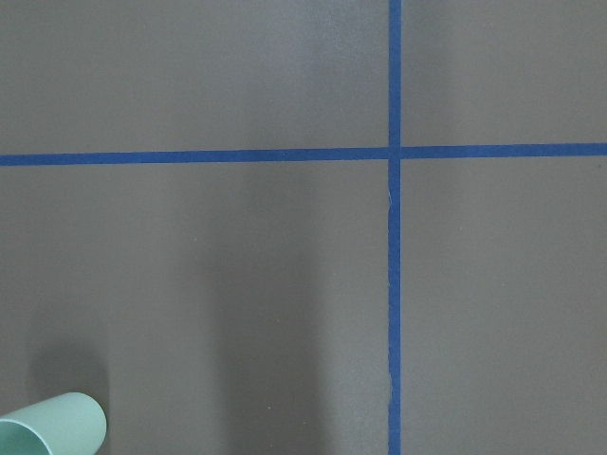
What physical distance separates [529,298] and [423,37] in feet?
0.759

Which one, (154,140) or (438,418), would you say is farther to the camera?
(154,140)

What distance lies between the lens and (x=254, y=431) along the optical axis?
1.229 feet

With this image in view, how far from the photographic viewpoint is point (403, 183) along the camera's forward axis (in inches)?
14.36

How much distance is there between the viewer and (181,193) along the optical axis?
1.258ft

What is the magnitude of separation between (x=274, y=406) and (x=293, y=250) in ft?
0.439

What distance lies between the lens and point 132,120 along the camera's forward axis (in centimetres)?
38.8

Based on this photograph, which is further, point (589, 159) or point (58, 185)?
point (58, 185)

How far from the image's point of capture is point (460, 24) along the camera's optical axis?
14.21 inches

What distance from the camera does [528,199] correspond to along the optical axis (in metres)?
0.355

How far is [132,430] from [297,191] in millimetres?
256

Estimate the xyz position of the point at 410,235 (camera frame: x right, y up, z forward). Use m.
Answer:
(0.089, -0.008, 0.364)

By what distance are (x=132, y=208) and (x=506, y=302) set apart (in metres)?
0.328

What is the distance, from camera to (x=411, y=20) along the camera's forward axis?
365 millimetres

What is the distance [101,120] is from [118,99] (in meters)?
0.025

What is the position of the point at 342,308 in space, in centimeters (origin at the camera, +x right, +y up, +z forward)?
(3.3, -7.0, 36.8)

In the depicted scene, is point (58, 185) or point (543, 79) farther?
point (58, 185)

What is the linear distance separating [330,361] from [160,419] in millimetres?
158

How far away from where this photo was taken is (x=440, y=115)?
362mm

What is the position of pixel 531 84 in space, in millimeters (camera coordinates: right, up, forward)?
(186, 115, 355)

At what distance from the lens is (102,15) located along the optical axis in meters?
0.392
